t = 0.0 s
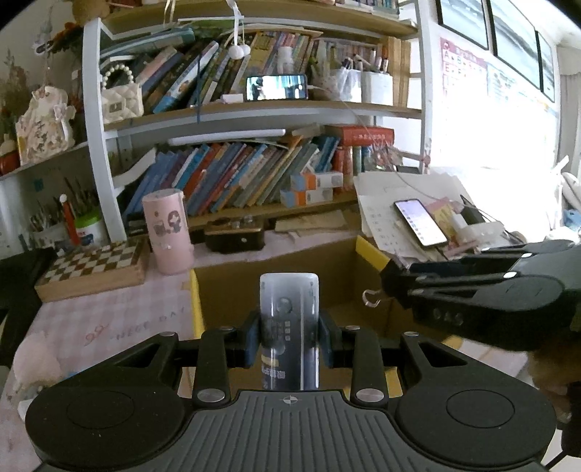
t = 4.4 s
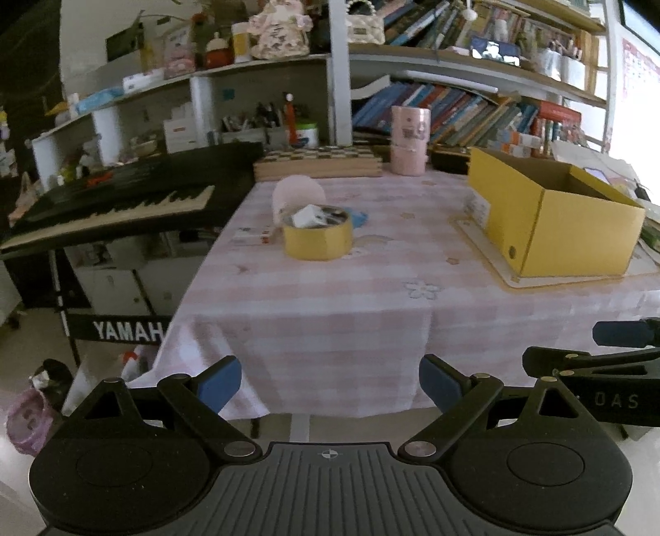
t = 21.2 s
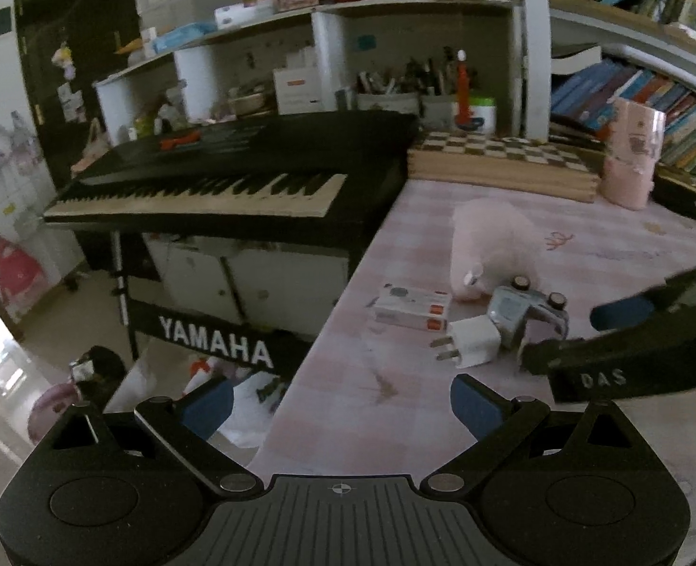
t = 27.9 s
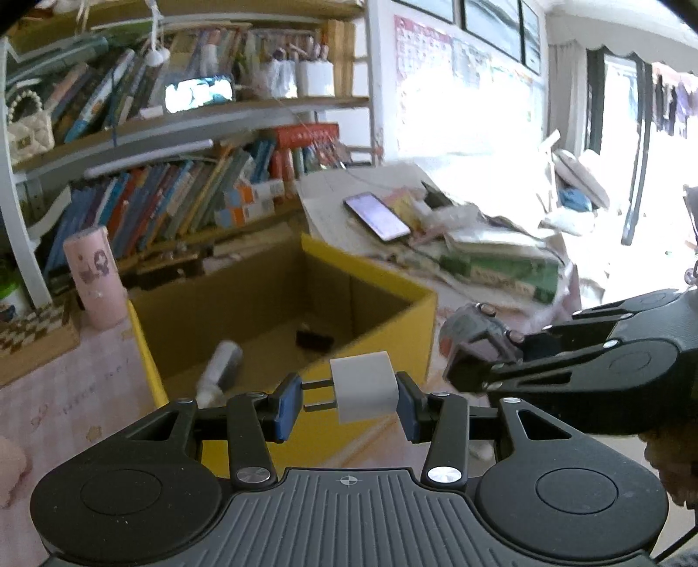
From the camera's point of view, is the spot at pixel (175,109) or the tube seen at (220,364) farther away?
the spot at pixel (175,109)
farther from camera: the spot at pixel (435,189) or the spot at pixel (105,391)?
the spot at pixel (435,189)
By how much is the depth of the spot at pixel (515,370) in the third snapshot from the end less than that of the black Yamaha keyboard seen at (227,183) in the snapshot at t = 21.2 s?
0.165 m
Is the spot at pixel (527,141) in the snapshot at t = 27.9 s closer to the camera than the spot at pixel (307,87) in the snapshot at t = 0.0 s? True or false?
false
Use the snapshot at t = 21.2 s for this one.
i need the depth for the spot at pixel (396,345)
about 0.253 m
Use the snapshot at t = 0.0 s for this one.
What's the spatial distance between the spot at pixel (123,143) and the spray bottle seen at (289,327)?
about 0.868 m
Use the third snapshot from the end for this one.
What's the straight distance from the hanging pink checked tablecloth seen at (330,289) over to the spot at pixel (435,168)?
about 0.569 m
